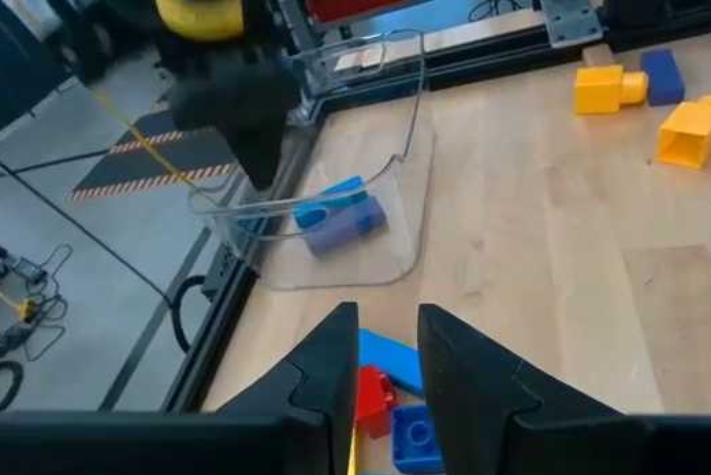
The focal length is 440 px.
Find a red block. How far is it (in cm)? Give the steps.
Pixel: (376, 397)
Opposite edges: (373, 438), (378, 370)
Size in the image = sqrt((378 - 373)^2 + (438 - 370)^2) = 68 px
True size ≈ 4.1 cm
Depth = focal length * true size / size in the image = 440 * 4.1 / 68 = 26.5 cm
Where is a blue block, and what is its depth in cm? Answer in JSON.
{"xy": [658, 66], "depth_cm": 41.0}
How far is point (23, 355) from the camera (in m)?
1.89
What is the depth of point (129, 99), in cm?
377.1
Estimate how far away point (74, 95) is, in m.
4.67
